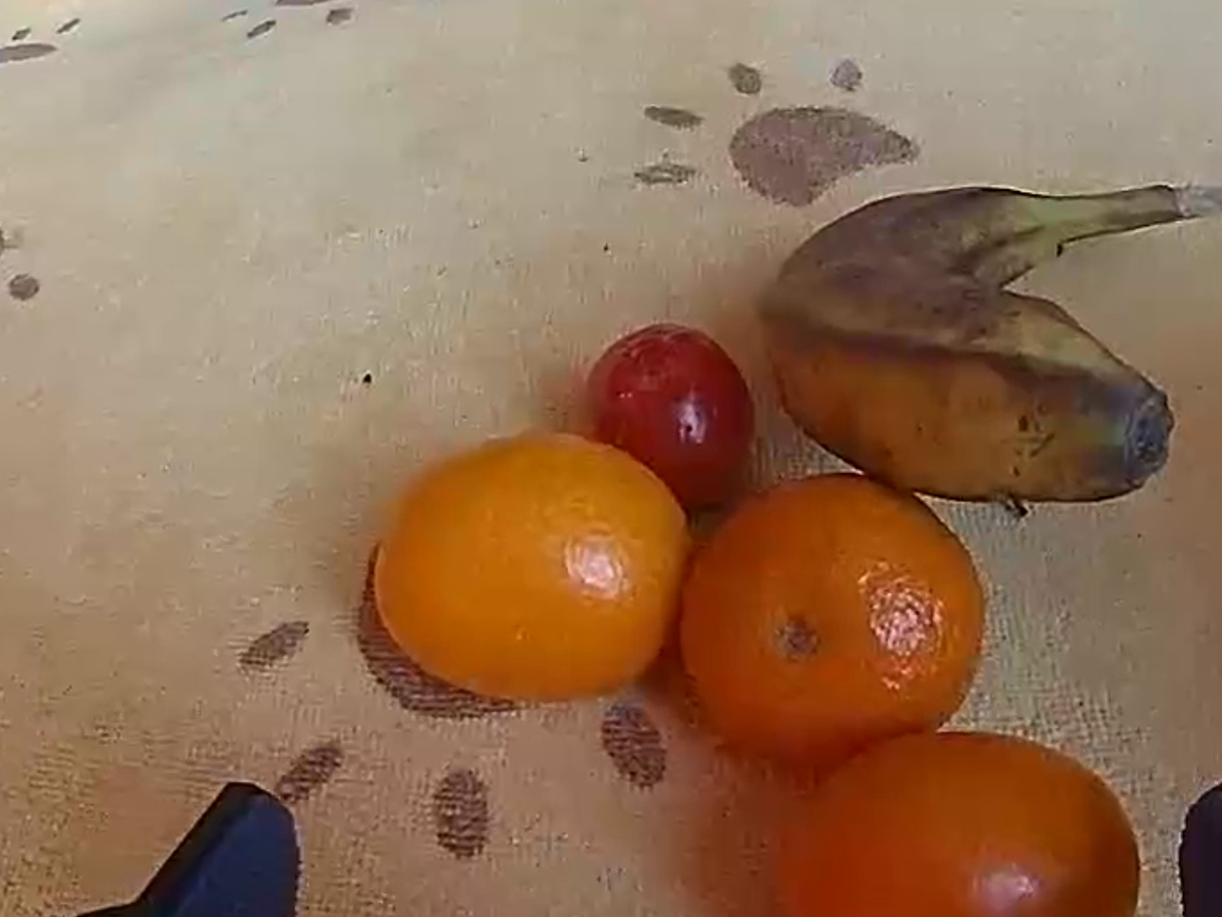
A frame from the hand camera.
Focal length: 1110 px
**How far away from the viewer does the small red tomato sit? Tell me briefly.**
Depth: 167 millimetres.

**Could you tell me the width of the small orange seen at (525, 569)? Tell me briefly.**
About 40 millimetres.

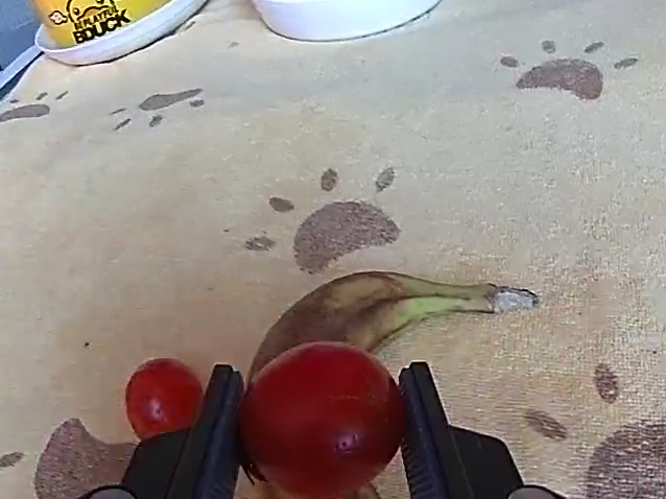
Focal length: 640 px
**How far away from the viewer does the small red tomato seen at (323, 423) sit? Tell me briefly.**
Depth: 104 millimetres.

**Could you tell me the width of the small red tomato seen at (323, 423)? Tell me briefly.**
About 29 millimetres.

